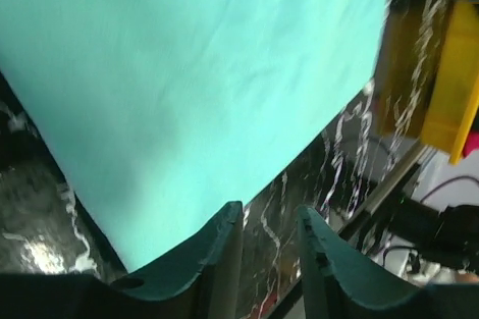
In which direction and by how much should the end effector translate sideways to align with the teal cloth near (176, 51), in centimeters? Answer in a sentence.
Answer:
In the left-right direction, the teal cloth near (176, 51) is displaced from the claw by 3.6 centimeters left.
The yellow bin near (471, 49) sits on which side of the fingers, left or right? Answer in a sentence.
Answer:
The lateral correction needed for the yellow bin near (471, 49) is to the right.
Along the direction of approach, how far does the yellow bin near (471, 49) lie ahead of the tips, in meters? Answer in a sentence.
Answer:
For the fingertips to be even with the yellow bin near (471, 49), the arm must advance 0.325 meters.
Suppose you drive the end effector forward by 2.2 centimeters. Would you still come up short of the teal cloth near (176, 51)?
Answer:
yes
